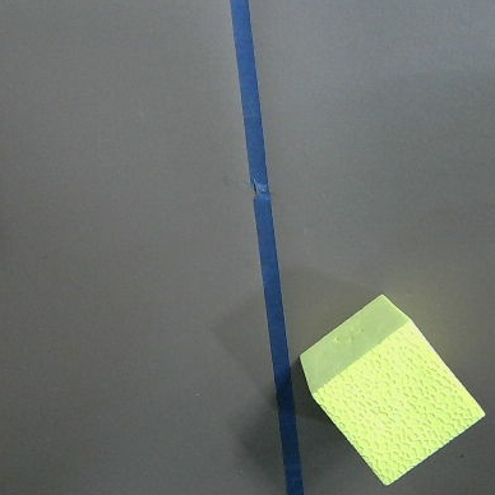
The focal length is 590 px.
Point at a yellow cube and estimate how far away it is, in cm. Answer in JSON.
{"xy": [376, 375], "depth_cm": 28.0}
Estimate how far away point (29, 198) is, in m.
0.336
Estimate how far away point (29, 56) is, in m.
0.328
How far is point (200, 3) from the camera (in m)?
0.322
